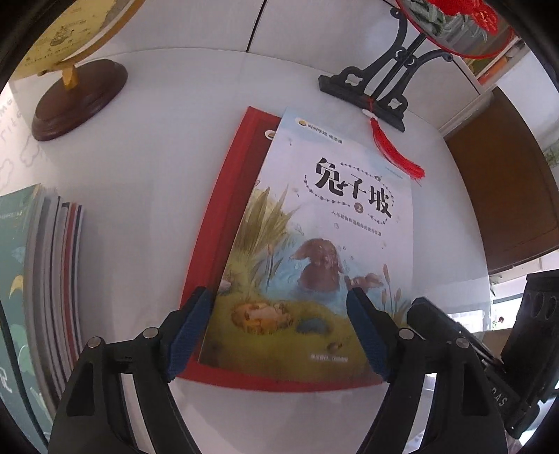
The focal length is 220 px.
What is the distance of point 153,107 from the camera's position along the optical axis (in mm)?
155

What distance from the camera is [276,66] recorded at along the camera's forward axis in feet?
0.775

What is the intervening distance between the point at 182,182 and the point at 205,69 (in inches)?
6.65

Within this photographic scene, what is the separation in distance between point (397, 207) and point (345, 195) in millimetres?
71

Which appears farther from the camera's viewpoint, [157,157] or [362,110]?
[362,110]

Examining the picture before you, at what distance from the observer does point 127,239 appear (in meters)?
0.118

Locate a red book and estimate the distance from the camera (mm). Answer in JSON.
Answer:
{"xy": [223, 216], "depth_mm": 137}

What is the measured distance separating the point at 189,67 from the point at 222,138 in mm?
136

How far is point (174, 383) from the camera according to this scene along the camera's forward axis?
0.323ft

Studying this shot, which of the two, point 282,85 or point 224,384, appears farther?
point 282,85

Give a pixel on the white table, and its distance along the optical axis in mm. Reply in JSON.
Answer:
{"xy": [140, 167], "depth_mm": 135}

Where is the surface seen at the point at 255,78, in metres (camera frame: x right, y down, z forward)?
(-0.027, -0.188, 0.211)

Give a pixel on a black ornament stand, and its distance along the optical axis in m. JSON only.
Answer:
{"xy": [367, 87], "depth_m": 0.248}

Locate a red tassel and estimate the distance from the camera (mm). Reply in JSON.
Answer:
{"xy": [394, 153], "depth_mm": 241}

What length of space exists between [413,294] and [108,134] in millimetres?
331

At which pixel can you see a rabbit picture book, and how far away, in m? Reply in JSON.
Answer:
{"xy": [314, 251], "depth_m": 0.149}

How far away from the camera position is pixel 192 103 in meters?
0.169

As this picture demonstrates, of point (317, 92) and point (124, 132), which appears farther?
point (317, 92)

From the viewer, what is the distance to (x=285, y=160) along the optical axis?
16.2cm

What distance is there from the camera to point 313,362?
0.123 metres

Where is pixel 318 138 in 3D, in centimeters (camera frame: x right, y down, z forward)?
(3.9, -8.9, 18.8)

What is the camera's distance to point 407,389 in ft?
0.140
